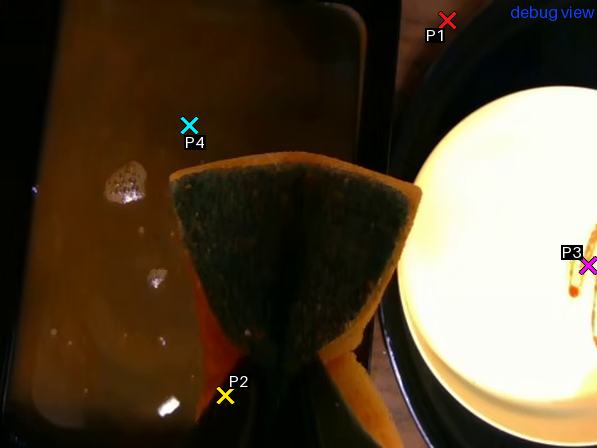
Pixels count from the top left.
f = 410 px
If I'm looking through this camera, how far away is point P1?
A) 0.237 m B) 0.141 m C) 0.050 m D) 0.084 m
A) 0.237 m

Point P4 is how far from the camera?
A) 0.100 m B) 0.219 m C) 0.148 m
B) 0.219 m

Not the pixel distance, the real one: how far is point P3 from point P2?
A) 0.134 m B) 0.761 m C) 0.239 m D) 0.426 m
C) 0.239 m

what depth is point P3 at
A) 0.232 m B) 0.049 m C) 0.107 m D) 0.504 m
A) 0.232 m

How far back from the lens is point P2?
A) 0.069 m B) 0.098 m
A) 0.069 m

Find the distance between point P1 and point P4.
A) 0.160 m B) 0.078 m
A) 0.160 m

